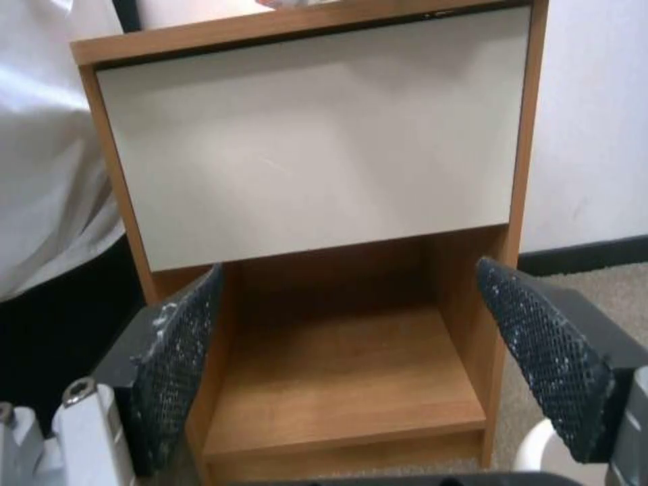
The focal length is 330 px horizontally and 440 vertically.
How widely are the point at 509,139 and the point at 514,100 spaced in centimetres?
2.6

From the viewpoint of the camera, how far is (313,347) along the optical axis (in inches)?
21.95

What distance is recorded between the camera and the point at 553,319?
0.089 metres

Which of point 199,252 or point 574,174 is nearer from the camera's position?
point 199,252

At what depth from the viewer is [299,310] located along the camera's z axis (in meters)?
0.634

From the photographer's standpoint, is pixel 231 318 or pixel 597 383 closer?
pixel 597 383

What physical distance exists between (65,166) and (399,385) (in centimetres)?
45.4

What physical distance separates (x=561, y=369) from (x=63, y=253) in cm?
38.4

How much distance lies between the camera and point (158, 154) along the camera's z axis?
0.305 m

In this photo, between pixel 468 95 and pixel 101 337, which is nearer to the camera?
pixel 468 95

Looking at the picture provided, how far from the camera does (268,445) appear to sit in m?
0.438

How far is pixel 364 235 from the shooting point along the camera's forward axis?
0.334 meters

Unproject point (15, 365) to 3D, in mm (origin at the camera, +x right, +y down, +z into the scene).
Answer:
(-283, 81, 301)

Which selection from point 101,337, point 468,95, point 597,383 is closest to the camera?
point 597,383

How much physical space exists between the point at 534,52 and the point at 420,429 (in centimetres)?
34.2

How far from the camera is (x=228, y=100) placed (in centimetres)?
29.0

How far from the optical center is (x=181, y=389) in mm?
96

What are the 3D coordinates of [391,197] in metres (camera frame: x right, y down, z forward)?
(0.066, -0.037, 0.322)

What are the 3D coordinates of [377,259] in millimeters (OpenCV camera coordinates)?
(110, 19, 673)

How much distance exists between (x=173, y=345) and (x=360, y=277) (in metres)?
0.602

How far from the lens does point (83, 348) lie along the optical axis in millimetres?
379

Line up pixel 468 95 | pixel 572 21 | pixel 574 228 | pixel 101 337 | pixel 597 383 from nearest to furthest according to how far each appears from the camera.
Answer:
pixel 597 383 < pixel 468 95 < pixel 101 337 < pixel 572 21 < pixel 574 228

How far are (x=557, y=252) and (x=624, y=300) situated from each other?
0.425 feet
